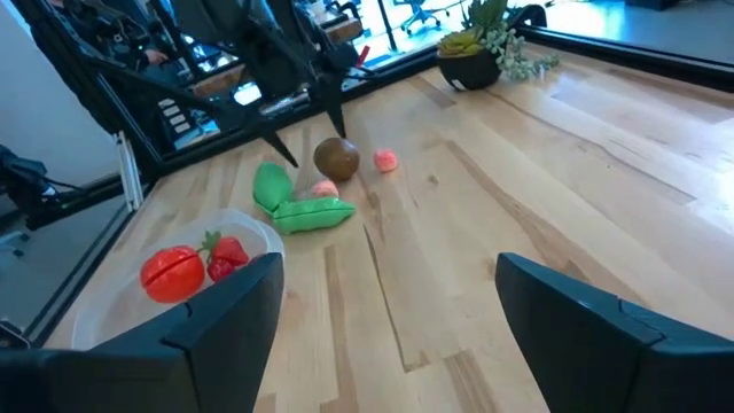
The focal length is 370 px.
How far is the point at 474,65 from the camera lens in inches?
20.14

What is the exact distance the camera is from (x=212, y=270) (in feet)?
1.142

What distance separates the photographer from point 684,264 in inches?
8.84

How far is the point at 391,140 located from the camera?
0.501m

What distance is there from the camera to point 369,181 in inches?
16.96

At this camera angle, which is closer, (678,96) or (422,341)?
(422,341)

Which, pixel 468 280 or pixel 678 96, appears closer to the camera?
pixel 468 280

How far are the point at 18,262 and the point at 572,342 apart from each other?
3.864 meters

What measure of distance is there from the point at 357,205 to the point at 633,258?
24.5 centimetres

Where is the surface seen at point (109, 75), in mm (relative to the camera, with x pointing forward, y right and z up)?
(628, -435, 224)

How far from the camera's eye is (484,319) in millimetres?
240

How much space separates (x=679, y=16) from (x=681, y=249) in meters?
3.540

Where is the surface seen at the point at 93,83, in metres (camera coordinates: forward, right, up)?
(0.624, -0.460, 0.209)

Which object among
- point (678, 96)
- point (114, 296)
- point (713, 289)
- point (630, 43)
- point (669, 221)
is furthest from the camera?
point (630, 43)

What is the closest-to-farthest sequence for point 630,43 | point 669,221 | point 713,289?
point 713,289, point 669,221, point 630,43

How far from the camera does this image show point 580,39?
52.9cm

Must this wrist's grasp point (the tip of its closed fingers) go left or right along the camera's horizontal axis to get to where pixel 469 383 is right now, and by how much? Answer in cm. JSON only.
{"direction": "right", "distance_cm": 4.9}

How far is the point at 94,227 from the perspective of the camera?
62.3 cm

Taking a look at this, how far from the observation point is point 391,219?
35.9 centimetres

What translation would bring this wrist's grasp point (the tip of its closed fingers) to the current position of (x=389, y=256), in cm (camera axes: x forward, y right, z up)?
(20.9, 1.0, -2.3)

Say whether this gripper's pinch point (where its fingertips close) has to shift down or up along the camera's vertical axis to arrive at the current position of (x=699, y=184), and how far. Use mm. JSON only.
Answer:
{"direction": "up", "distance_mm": 35}

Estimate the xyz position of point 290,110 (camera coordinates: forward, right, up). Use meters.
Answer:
(0.704, -0.141, 0.182)

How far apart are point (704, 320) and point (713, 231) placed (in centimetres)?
7.2

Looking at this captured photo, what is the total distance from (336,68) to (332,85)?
21 millimetres

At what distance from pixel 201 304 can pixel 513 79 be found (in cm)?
55.4

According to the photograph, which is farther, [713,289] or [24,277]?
[24,277]

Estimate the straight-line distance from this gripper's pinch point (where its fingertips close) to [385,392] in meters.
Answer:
0.147
